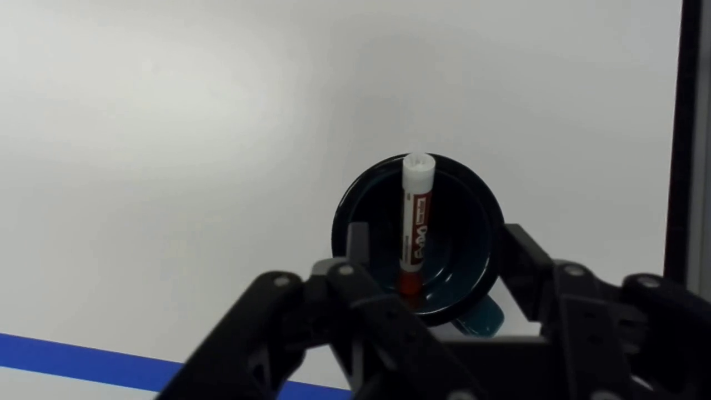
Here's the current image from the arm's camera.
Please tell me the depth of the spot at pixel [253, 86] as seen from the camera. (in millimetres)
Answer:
340
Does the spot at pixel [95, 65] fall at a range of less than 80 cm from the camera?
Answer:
Yes.
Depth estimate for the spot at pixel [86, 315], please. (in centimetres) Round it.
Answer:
32
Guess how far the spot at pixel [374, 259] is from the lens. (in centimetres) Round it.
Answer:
31
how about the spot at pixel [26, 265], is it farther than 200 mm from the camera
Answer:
Yes.
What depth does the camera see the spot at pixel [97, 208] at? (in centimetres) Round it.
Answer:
33
